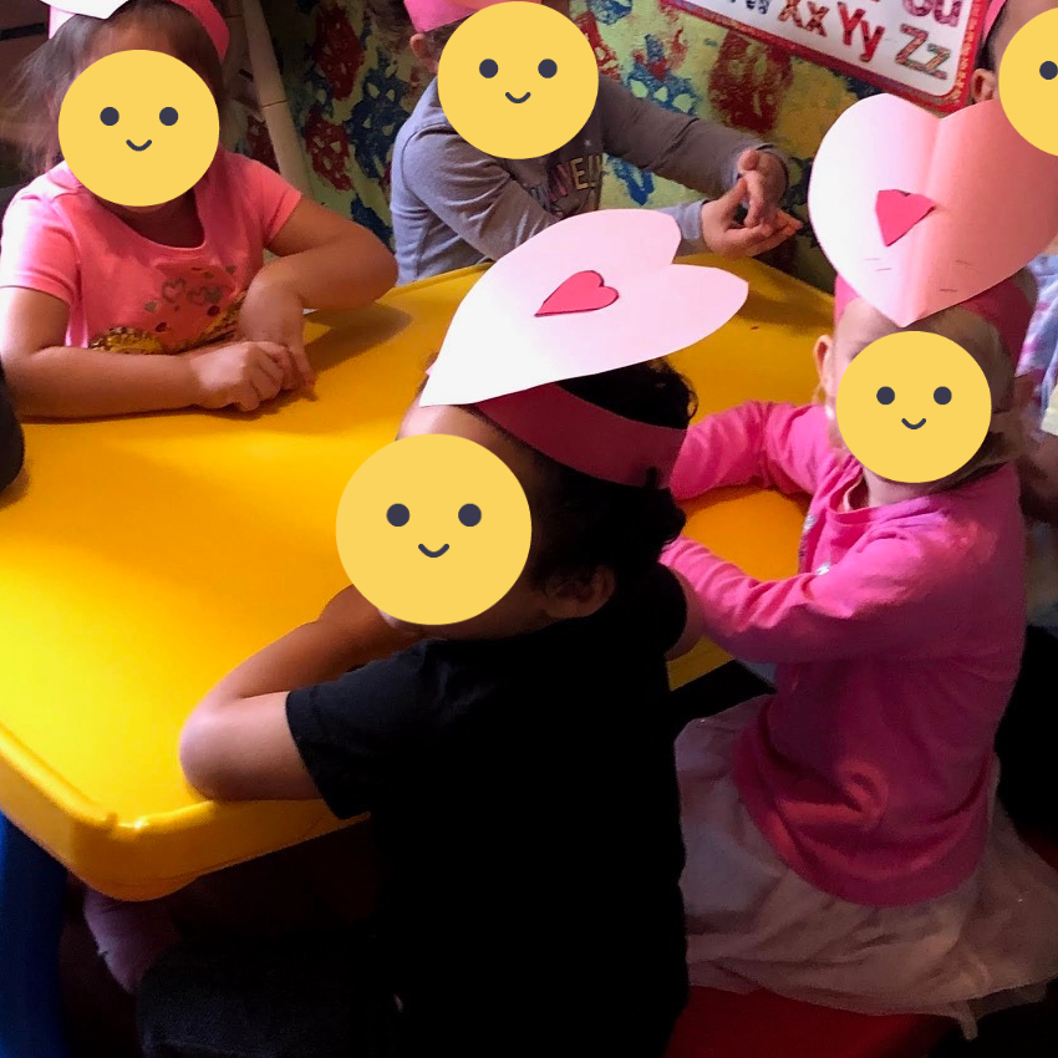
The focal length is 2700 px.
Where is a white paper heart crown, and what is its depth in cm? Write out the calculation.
Location: (581, 335)
Endpoints: (483, 416), (677, 263)
Size in pixels = √((677 − 483)² + (416 − 263)²) = 247 px
True size ≈ 14.9 cm
Distance from the camera = focal length × true size ÷ size in pixels = 2700 × 14.9 ÷ 247 = 162.9 cm
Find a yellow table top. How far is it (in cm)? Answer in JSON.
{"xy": [188, 581], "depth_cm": 184.5}
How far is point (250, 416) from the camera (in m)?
2.072
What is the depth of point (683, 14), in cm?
261.9
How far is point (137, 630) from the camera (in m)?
1.791
